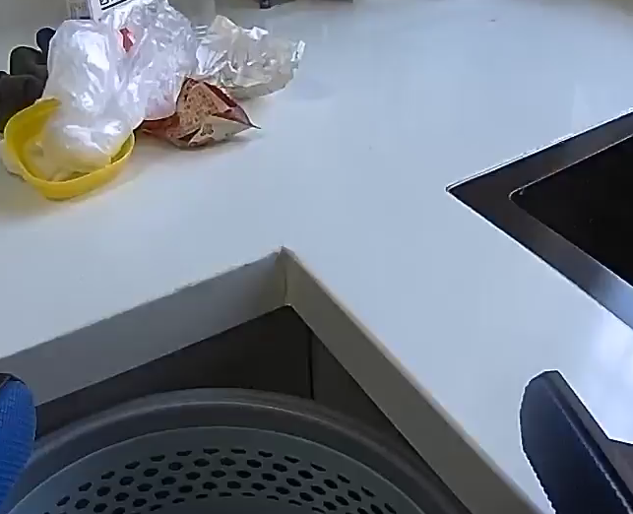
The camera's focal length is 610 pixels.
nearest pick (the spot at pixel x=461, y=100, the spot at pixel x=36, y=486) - the spot at pixel x=36, y=486
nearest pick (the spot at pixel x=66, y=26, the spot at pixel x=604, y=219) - the spot at pixel x=66, y=26
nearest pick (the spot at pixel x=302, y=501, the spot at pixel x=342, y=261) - the spot at pixel x=342, y=261
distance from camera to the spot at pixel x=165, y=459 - 31.1 cm
